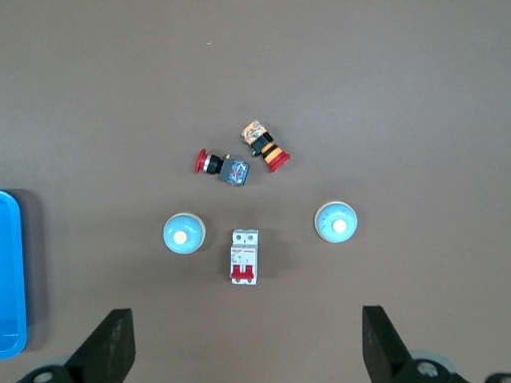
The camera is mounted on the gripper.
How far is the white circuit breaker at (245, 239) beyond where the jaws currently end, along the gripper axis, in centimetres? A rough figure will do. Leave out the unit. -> 40
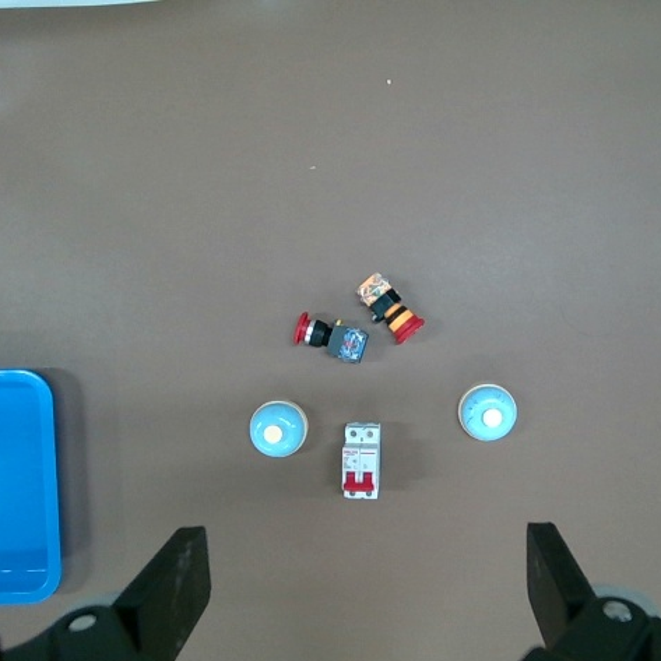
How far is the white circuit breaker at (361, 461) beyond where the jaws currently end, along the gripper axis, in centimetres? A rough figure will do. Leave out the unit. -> 38
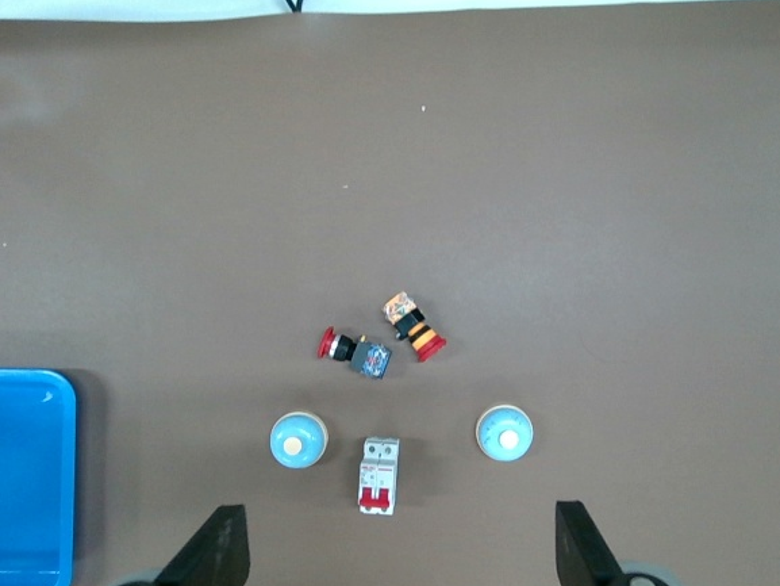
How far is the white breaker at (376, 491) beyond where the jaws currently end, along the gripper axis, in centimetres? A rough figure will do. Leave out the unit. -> 36
